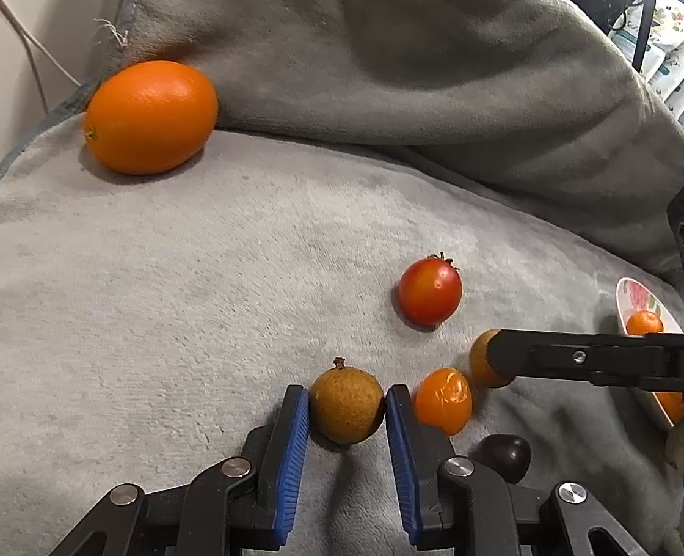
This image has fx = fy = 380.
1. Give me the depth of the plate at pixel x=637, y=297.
10.9 inches
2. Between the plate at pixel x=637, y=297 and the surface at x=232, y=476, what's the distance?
14.6 inches
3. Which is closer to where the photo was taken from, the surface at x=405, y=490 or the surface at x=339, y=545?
the surface at x=405, y=490
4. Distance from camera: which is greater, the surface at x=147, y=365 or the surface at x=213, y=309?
the surface at x=213, y=309
